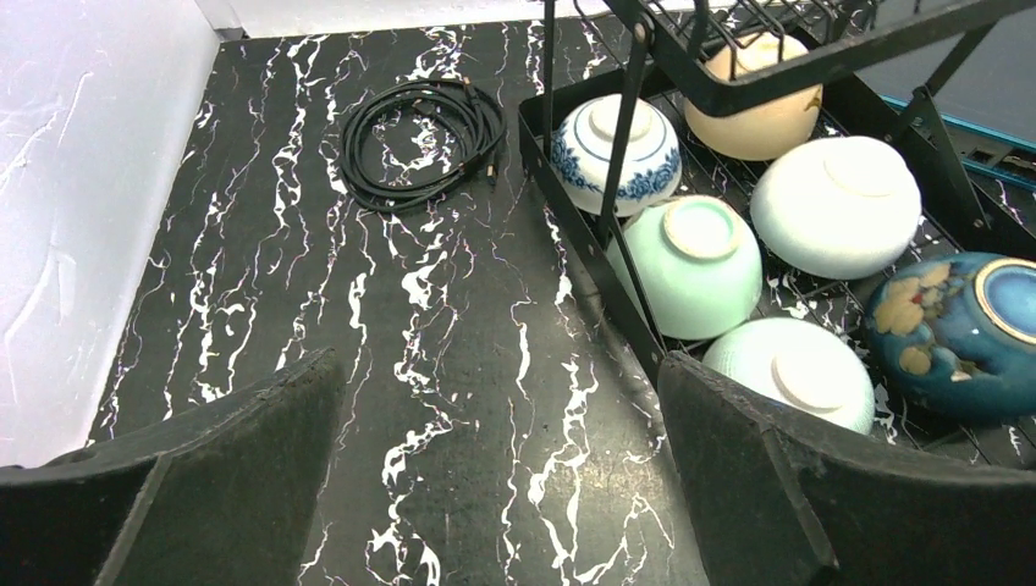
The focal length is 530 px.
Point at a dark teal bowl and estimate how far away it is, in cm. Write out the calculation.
Pixel: (951, 311)
Edges: (949, 255), (949, 415)
Size in pixels = 415 - 255 = 160 px
True size ≈ 10.5 cm
Distance = focal length * true size / size in pixels = 530 * 10.5 / 160 = 34.8 cm
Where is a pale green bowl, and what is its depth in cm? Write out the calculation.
Pixel: (692, 243)
Edges: (644, 286), (757, 243)
Size in pixels = sqrt((757 - 644)^2 + (286 - 243)^2) = 121 px
True size ≈ 8.4 cm
Distance = focal length * true size / size in pixels = 530 * 8.4 / 121 = 36.8 cm
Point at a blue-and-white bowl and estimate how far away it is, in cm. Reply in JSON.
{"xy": [584, 137], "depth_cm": 42.1}
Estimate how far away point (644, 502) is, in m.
0.367
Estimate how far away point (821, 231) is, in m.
0.391
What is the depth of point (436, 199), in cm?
49.9
